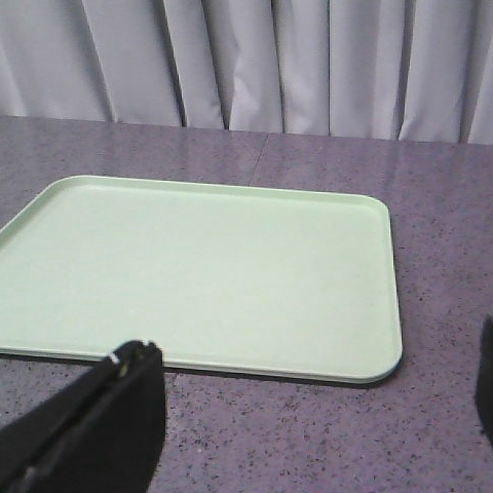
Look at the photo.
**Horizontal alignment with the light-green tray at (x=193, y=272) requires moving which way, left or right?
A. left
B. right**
A

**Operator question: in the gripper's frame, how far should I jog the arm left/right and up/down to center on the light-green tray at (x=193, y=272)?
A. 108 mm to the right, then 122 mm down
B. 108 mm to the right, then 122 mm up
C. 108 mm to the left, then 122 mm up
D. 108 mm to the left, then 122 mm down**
D

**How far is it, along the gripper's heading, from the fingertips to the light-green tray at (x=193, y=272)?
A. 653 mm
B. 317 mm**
B

